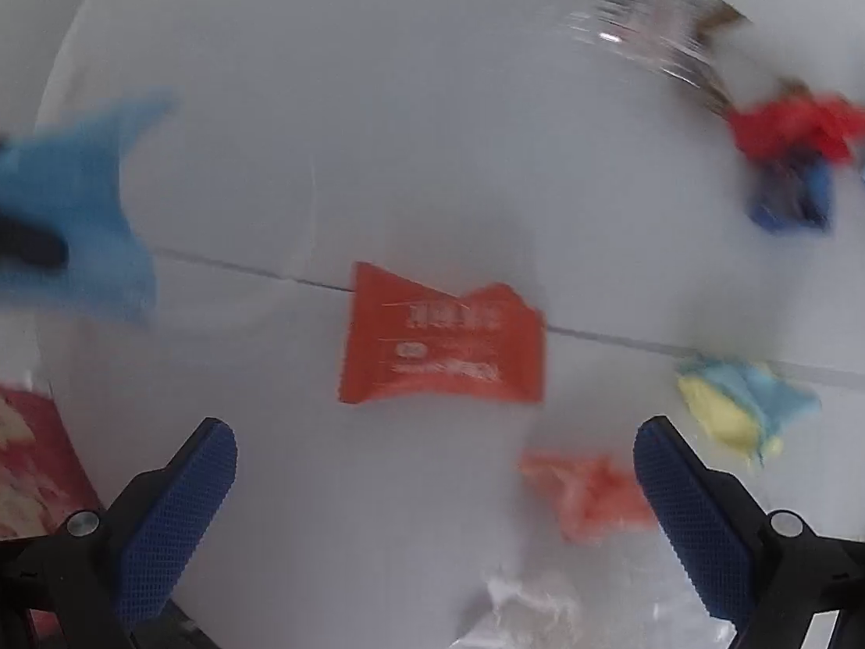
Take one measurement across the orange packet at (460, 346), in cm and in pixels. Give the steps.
True span ~ 8.2 cm
Edges: (346, 332), (545, 357)
Span in pixels = sqrt((545 - 346)**2 + (357 - 332)**2) = 201 px
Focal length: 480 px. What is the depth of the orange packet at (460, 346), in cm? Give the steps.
Depth = focal length * true span / span in pixels = 480 * 8.2 / 201 = 19.6 cm
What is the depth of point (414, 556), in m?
0.180
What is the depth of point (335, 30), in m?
0.261
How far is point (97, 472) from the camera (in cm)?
20.6
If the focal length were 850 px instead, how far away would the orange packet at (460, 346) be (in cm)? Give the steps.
Depth = focal length * true span / span in pixels = 850 * 8.2 / 201 = 34.7 cm
